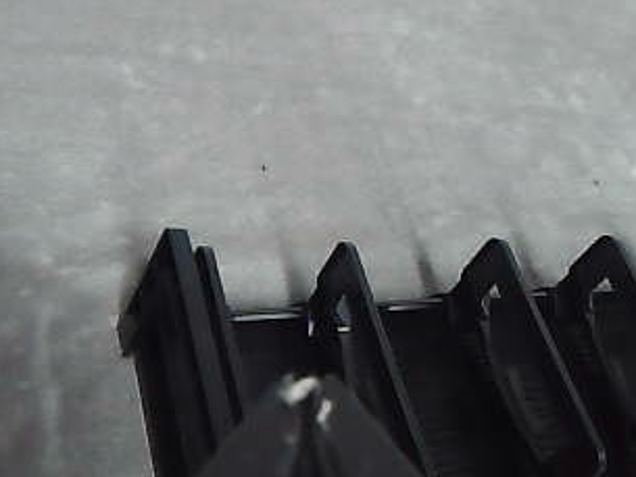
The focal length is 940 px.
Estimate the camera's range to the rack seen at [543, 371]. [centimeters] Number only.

39.6

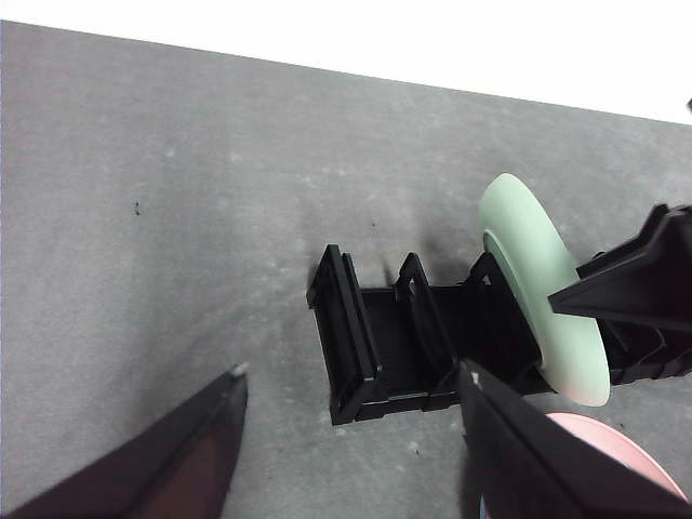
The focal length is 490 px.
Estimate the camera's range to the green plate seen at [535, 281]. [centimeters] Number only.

33.7

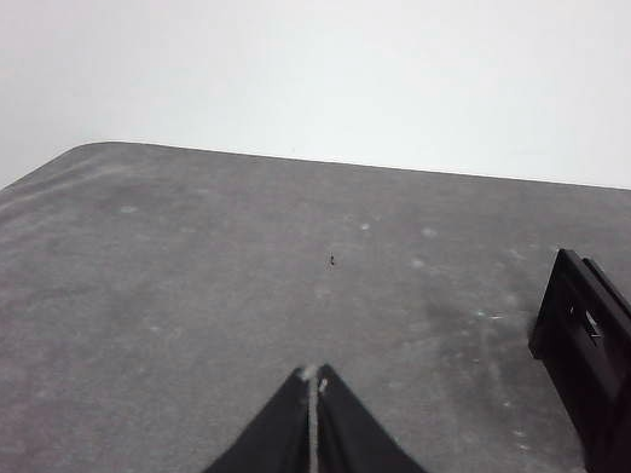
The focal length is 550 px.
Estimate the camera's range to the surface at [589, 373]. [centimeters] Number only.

31.2

